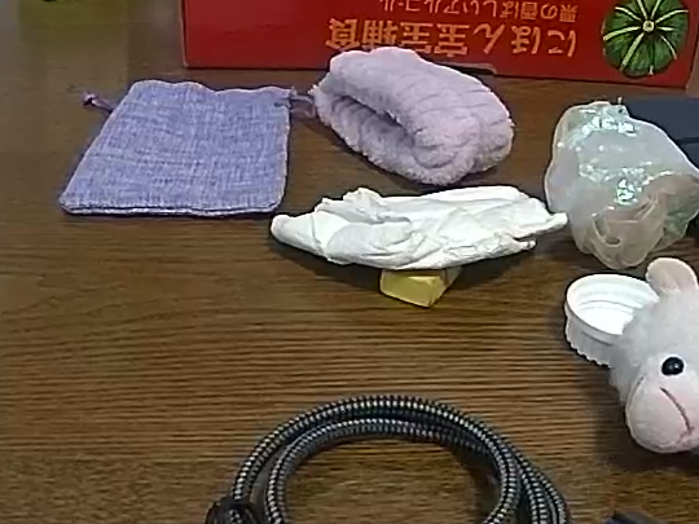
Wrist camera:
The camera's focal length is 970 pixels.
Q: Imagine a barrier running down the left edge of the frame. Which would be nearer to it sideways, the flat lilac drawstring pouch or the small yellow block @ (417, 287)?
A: the flat lilac drawstring pouch
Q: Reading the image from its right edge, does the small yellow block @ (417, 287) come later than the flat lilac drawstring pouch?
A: no
